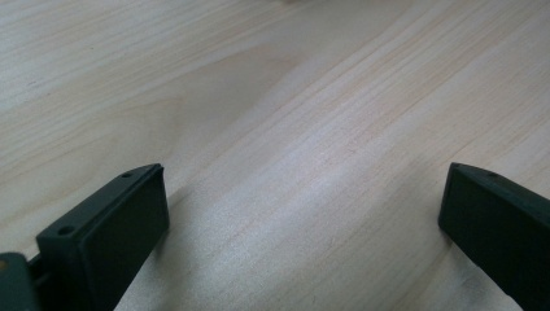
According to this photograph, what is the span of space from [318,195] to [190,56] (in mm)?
89

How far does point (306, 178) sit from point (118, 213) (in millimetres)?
65

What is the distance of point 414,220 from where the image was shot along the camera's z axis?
0.100 metres

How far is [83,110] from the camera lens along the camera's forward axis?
0.392 feet

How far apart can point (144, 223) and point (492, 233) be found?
87 mm

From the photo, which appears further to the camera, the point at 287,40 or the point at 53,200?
the point at 287,40

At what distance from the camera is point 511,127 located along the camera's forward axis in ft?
0.386

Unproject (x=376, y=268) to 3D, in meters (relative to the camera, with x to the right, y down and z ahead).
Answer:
(0.034, 0.037, 0.093)

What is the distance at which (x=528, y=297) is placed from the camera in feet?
0.203

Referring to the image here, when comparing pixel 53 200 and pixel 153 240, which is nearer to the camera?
pixel 153 240

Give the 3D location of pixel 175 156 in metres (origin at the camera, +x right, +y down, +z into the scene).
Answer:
(-0.039, 0.000, 0.110)

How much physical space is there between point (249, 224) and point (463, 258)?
0.242 ft

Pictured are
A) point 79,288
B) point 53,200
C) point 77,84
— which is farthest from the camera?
point 77,84

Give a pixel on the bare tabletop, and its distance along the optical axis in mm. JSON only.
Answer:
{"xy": [301, 195], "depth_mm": 104}

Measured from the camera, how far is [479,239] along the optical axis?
7.3cm

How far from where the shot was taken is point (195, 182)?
10.6 cm

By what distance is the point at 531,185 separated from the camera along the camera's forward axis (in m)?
0.107

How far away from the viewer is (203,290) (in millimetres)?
90
